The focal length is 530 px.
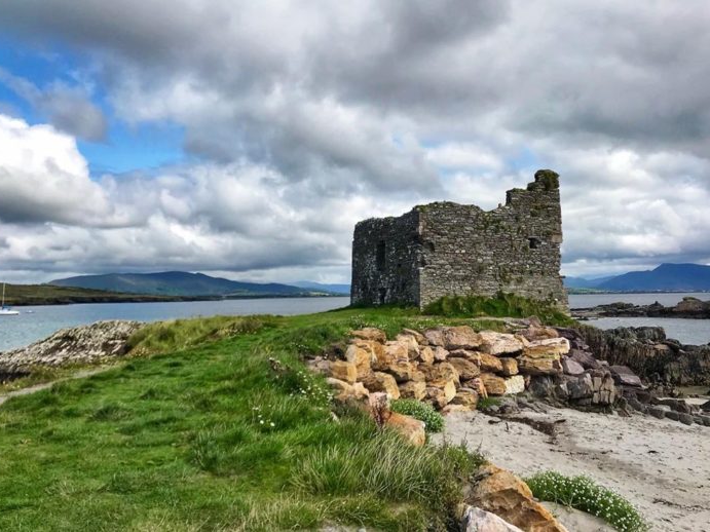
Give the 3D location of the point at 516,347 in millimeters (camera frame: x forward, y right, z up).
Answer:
(24254, 7413, -3764)

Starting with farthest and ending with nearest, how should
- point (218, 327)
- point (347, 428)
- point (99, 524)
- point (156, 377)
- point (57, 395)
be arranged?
point (218, 327) > point (156, 377) > point (57, 395) > point (347, 428) > point (99, 524)

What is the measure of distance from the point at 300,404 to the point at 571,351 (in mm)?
20085

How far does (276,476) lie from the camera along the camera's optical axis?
283 inches

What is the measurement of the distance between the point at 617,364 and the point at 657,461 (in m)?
18.9

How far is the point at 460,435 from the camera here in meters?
16.5

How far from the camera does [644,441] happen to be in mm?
17522

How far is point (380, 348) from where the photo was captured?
2025cm

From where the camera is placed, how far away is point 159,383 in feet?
45.9

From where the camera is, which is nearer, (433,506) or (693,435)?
(433,506)

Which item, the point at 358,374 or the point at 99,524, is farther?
the point at 358,374

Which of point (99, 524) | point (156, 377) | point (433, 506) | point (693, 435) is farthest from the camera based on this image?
point (693, 435)

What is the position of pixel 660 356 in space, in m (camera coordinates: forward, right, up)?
(34.66, 20.13, -6.02)

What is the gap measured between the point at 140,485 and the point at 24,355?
21.3 meters

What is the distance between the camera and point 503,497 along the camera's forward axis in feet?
23.7

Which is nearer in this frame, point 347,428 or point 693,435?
point 347,428

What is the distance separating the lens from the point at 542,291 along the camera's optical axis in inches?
1251

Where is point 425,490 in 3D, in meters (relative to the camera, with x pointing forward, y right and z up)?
(6.94, 0.93, -2.94)

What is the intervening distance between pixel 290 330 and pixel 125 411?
11063 mm

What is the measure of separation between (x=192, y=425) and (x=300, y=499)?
163 inches

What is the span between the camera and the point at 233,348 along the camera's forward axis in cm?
1991

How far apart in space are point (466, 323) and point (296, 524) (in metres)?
21.5

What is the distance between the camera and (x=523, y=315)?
99.5 ft
